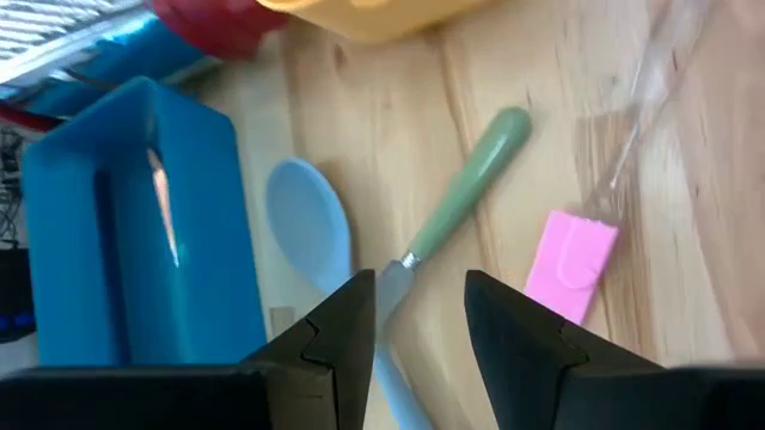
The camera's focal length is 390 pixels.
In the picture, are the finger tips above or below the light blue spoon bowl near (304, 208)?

Below

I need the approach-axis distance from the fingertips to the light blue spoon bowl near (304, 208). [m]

0.146 metres

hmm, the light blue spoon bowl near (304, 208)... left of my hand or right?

Left

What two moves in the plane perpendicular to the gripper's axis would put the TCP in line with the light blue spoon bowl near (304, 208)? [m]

0.064 metres to the left, then 0.025 metres down

